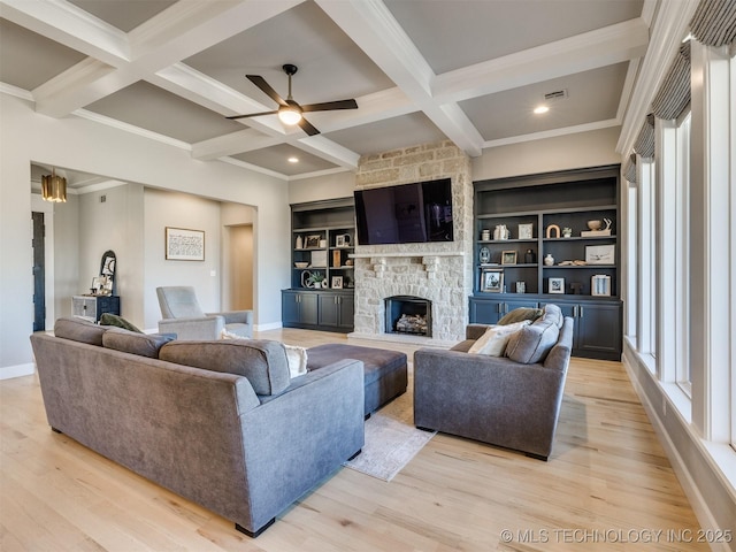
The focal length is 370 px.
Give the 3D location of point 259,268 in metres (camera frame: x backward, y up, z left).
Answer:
(-6.83, 0.14, 2.01)

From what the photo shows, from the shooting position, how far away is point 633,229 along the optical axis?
4.21 metres

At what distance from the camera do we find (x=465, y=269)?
5379mm

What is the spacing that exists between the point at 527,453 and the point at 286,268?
5.95 meters

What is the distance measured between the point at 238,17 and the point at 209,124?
2.52 metres

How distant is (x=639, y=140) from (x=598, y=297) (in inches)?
87.6

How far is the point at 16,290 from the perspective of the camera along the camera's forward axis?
397cm

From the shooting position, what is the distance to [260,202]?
22.2 feet

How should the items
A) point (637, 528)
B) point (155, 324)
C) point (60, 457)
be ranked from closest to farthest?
point (637, 528) → point (60, 457) → point (155, 324)

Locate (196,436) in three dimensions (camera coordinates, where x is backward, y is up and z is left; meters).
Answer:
(-1.64, -0.71, 0.76)

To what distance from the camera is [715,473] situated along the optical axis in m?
1.49

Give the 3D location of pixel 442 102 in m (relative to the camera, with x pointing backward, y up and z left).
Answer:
(-3.73, 1.75, -0.75)

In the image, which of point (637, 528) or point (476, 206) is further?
point (476, 206)

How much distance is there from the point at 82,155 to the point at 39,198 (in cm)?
337

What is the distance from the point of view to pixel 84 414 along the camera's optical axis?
2.24m

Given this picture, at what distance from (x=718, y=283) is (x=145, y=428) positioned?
2807mm

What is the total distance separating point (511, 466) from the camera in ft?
7.10

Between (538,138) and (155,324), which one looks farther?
(155,324)

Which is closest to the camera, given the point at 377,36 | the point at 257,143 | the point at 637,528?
the point at 637,528

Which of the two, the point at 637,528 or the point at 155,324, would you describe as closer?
the point at 637,528

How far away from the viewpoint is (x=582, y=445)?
2.41 metres

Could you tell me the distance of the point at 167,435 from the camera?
69.5 inches

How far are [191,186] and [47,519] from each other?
475 cm
